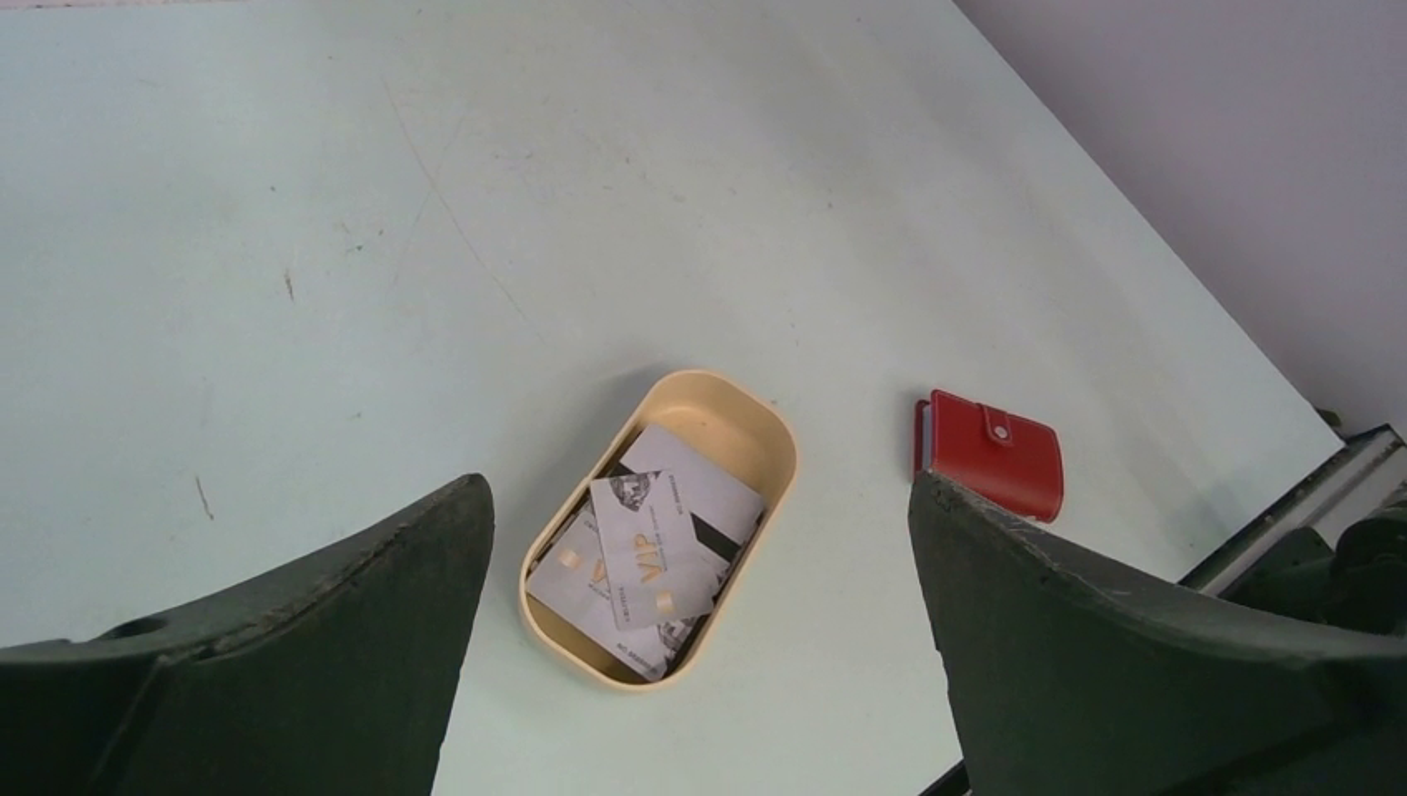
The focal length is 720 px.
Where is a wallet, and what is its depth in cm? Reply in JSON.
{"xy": [979, 443], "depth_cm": 50.0}
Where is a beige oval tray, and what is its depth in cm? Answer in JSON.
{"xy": [715, 415], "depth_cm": 46.4}
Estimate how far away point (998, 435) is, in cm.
50.3
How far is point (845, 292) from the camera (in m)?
0.56
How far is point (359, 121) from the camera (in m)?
0.51
